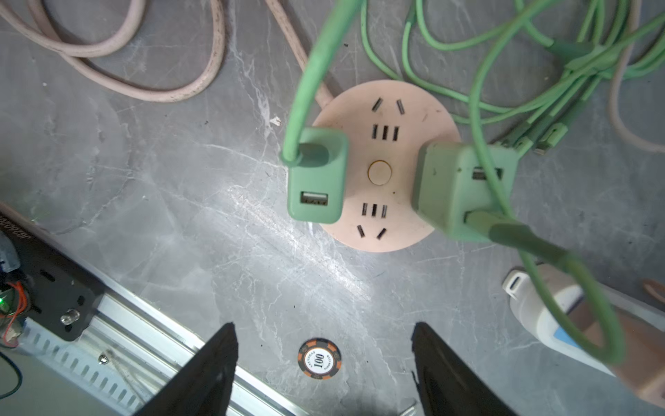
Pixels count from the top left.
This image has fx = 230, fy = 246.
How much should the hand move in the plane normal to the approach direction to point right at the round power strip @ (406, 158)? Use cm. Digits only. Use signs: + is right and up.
4.9, 4.6
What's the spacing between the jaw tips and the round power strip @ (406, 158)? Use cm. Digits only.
10.3
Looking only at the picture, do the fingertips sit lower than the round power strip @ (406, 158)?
yes
